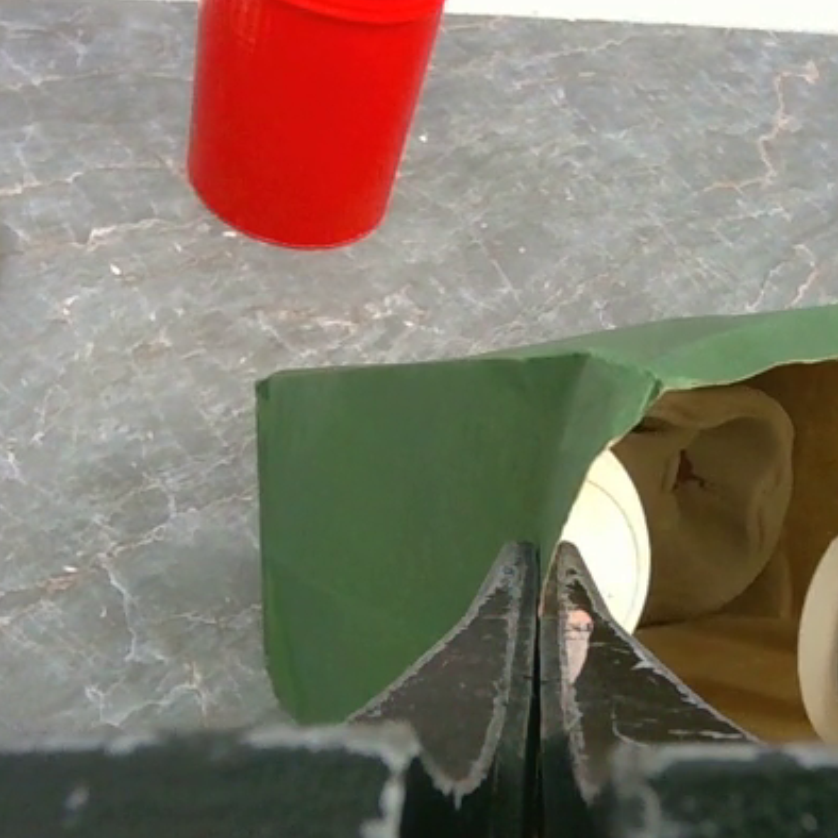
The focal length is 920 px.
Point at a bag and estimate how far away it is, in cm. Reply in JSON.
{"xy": [409, 509], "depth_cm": 19.0}
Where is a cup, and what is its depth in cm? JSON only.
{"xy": [315, 30], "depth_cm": 37.4}
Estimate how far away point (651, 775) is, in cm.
3.3
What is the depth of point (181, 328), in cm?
42.0
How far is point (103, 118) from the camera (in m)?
0.472
